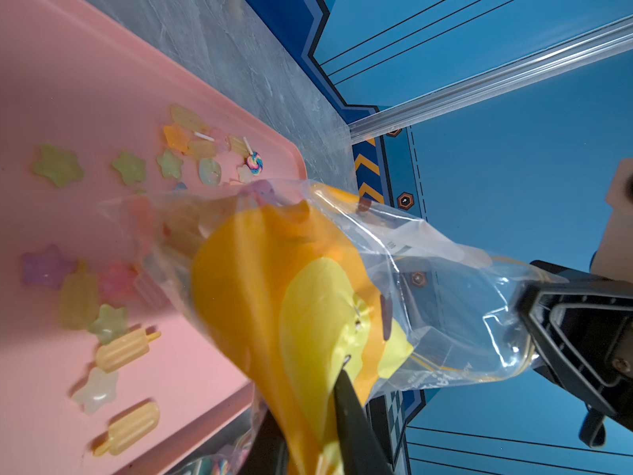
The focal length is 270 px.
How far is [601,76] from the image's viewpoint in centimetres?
54.3

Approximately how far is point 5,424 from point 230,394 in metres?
0.136

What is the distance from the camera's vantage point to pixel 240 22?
0.329 meters

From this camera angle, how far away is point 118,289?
0.161 m

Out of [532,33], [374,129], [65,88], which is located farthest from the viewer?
[374,129]

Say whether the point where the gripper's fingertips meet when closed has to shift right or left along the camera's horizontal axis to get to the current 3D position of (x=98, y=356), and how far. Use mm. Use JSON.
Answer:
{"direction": "left", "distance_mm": 121}

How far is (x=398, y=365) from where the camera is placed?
129 millimetres

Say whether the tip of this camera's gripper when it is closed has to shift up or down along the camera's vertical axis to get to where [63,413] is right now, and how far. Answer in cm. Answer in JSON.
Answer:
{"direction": "down", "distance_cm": 3.3}

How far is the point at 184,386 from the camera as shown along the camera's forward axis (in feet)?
0.628

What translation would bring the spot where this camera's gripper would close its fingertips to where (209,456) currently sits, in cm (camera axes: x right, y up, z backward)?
(-7.7, -9.9, -9.8)

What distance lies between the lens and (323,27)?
1.466 feet

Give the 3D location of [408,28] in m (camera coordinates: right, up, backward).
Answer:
(0.165, 0.349, -0.470)

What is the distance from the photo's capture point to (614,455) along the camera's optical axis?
1.687ft

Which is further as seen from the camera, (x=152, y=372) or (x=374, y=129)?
(x=374, y=129)

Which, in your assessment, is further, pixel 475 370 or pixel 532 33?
pixel 532 33

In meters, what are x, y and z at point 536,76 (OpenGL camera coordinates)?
(0.485, 0.331, -0.582)

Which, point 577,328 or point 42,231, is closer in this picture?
point 42,231

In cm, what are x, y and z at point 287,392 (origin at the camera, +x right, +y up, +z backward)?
(-0.8, -3.8, -7.1)

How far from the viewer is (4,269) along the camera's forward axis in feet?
0.398

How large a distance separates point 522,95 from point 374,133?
0.340 meters

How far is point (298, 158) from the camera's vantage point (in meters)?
0.390

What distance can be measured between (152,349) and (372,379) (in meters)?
0.146

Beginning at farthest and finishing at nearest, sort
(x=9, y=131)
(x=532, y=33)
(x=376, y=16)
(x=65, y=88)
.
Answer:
(x=532, y=33) → (x=376, y=16) → (x=65, y=88) → (x=9, y=131)

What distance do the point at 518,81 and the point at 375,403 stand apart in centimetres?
71.3

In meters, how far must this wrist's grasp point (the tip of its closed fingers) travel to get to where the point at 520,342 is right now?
0.120

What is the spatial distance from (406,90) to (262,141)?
18.91 inches

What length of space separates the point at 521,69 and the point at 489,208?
28.6 cm
